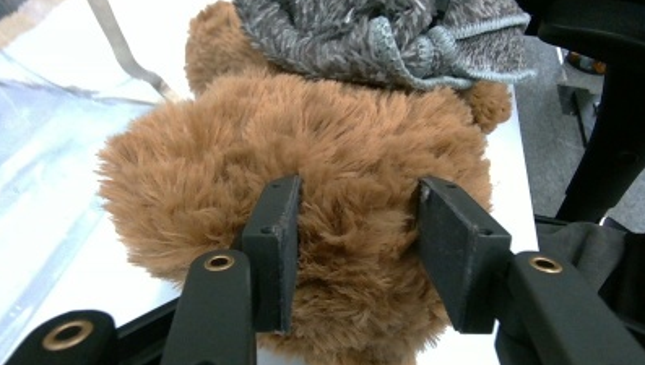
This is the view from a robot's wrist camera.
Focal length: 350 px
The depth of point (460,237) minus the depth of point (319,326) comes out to -2.9 cm.
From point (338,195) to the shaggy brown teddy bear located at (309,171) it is 1.2 cm.
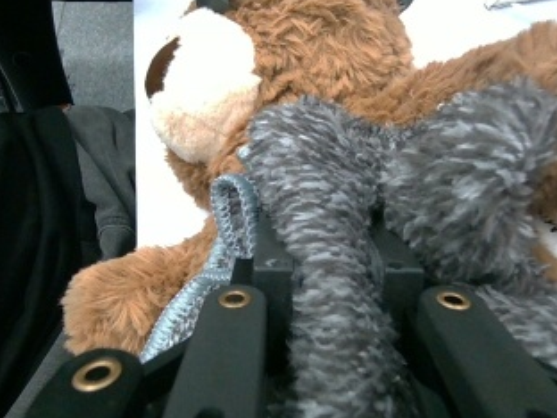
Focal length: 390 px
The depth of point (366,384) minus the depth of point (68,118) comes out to -33.3 cm.
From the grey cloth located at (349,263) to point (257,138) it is 3.9 cm.
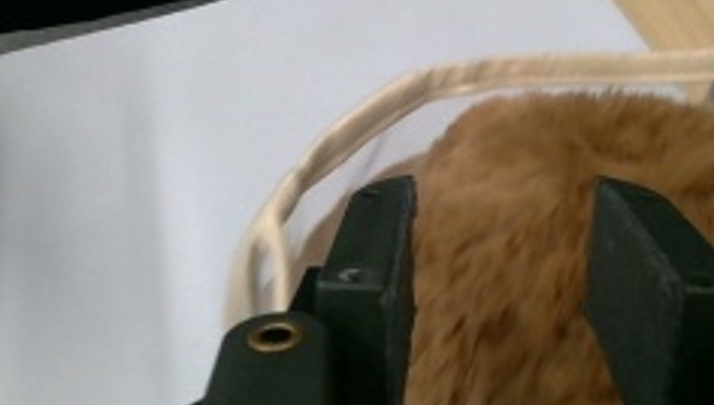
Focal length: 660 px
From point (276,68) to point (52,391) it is 23.7 cm.
